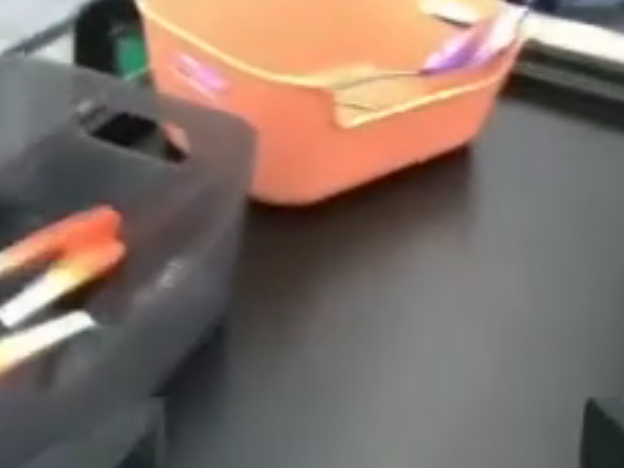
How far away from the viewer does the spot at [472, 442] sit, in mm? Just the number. 342
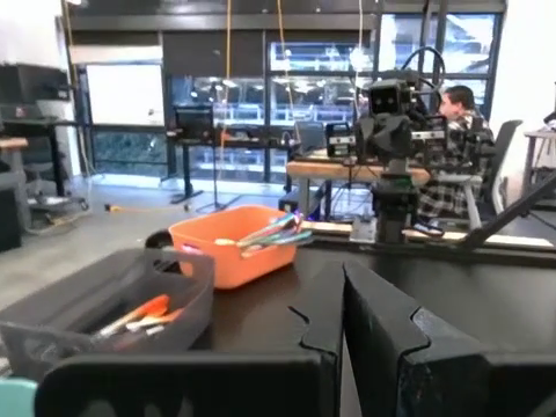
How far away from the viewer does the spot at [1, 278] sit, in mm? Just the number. 2655
